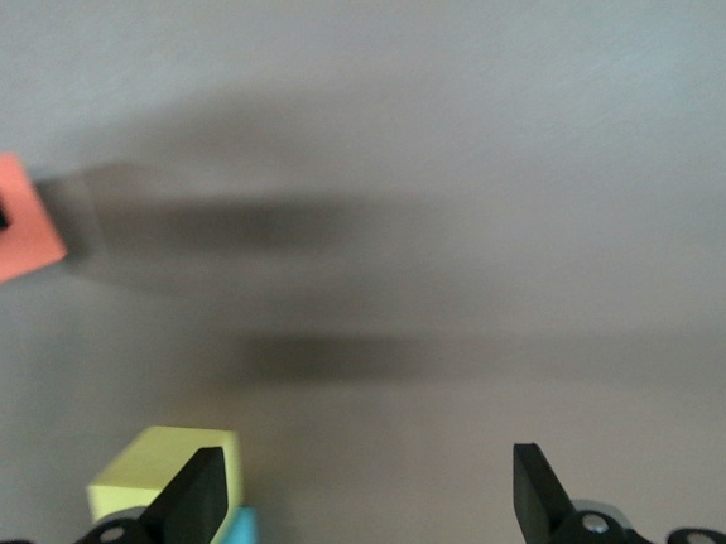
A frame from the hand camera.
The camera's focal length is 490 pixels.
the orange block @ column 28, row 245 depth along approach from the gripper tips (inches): 4.9
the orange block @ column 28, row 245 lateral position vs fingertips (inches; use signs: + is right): -8.0
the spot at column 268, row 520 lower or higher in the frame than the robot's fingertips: lower
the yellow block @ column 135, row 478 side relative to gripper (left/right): left
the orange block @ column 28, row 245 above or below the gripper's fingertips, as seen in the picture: above
